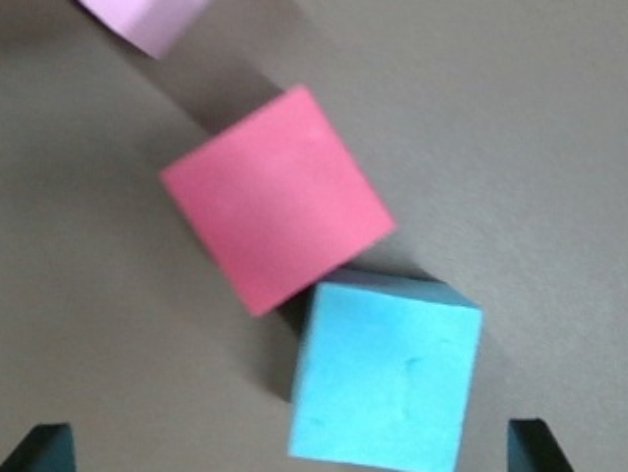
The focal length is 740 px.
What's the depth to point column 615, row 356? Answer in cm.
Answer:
32.3 cm or so.
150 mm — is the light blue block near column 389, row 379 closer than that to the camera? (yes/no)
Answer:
No
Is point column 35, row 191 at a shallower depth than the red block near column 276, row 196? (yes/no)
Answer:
No
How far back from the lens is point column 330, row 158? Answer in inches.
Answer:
Estimated at 10.0 in.
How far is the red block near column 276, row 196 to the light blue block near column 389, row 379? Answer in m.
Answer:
Roughly 0.075 m in a straight line.
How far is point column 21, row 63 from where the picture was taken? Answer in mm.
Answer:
About 310 mm from the camera.
